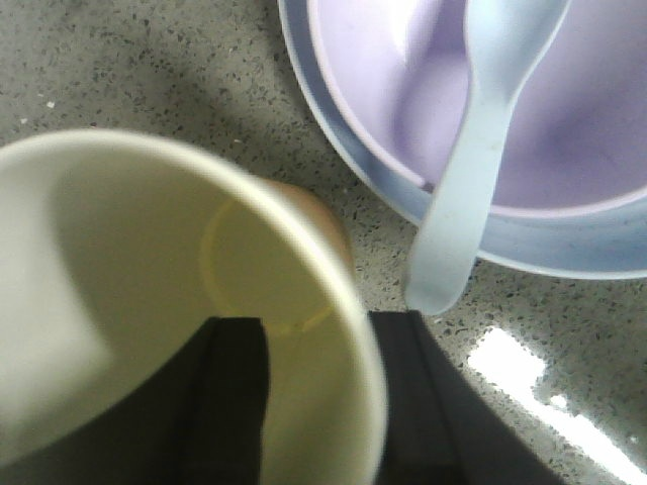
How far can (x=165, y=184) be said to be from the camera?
0.443ft

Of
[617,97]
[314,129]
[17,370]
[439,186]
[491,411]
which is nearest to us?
[491,411]

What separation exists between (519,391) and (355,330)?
0.168 meters

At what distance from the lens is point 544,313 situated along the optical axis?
0.685ft

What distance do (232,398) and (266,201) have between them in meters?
0.030

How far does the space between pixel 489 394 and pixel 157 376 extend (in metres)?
0.173

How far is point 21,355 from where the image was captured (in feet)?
0.374

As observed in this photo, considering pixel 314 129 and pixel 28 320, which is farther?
pixel 314 129

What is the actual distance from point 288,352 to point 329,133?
8.0 cm

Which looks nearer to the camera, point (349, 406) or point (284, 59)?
point (349, 406)

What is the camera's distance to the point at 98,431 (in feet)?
0.217

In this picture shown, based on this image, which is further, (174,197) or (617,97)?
(617,97)

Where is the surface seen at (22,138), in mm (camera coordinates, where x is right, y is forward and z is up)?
(-132, 229, 39)

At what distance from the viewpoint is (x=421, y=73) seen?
19.2 cm

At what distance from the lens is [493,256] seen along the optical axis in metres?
0.182

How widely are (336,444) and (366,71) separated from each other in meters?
0.136

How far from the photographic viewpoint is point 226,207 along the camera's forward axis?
17.8 centimetres

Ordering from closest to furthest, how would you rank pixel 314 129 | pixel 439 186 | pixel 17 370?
pixel 17 370 → pixel 439 186 → pixel 314 129

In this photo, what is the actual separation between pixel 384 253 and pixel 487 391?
0.237 feet

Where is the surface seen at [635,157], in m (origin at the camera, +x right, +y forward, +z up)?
(0.096, 0.149, 0.020)

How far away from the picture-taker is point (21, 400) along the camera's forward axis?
0.112 meters

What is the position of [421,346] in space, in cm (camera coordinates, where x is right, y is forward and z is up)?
(1.9, 8.6, -2.1)

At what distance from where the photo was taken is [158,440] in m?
0.062
